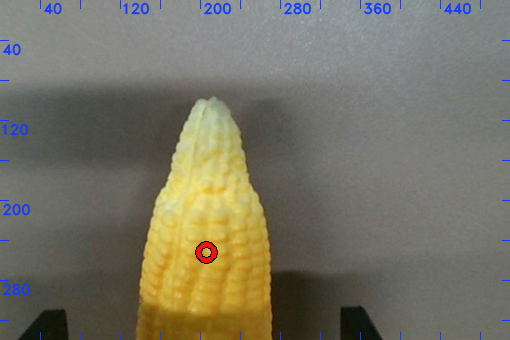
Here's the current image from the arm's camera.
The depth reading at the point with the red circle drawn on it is 13 centimetres.
